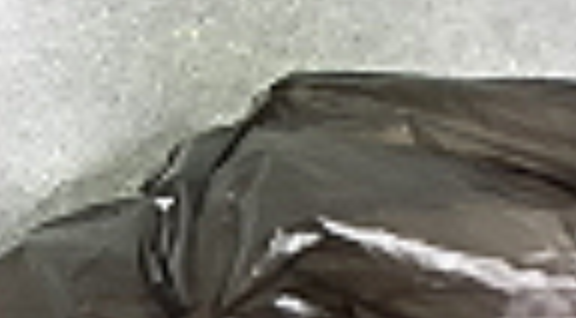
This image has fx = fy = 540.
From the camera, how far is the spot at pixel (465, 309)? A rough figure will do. ~12 centimetres
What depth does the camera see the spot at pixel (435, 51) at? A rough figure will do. ~44 centimetres
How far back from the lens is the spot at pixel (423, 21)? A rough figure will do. ~43 centimetres
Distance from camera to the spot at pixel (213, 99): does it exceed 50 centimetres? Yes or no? no
